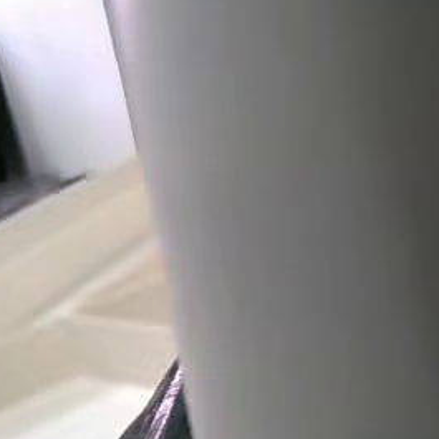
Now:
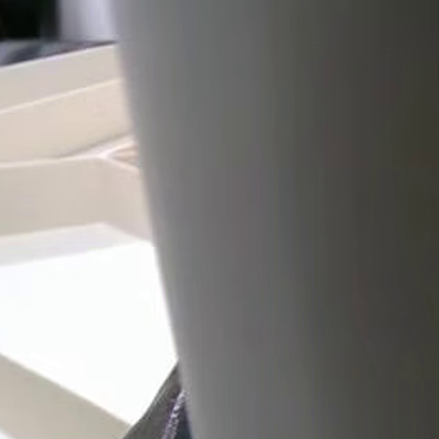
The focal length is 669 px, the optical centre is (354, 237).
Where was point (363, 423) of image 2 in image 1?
out of view
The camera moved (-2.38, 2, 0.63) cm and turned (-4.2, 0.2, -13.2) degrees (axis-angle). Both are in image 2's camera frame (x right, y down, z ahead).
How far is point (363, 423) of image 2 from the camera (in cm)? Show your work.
Match in image 1: out of view, so can't triangulate
Depth ≈ 5.5 cm
